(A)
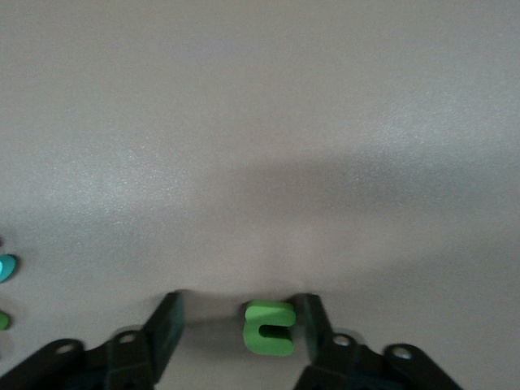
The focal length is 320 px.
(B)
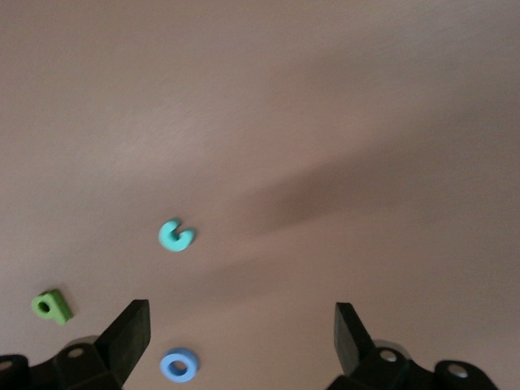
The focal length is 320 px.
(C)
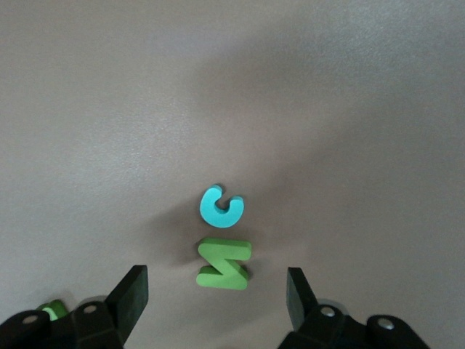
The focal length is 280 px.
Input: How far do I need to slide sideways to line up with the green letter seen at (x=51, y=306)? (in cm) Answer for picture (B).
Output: 18.3 to the left
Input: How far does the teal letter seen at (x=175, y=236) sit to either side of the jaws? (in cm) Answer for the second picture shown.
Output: 6.3 to the left
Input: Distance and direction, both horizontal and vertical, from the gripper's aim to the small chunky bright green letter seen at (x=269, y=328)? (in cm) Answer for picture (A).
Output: 1.4 to the right; 0.0 down
